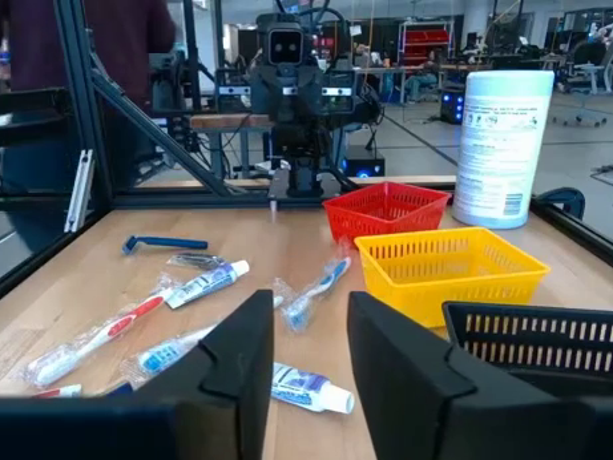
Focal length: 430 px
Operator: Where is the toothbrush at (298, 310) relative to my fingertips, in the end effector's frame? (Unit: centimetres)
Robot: Right 1.3 cm / down 16.7 cm / forward 29.0 cm
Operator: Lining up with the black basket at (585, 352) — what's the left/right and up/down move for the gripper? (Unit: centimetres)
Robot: Right 23.3 cm / down 14.6 cm
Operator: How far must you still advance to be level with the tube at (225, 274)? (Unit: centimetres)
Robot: Roughly 35.0 cm
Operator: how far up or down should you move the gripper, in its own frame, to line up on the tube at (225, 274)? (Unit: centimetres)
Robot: Down 15.6 cm
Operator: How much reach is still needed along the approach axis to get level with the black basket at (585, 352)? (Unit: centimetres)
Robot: Roughly 18.6 cm
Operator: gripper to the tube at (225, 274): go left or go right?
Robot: Left
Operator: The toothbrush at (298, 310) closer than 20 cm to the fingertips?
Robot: No
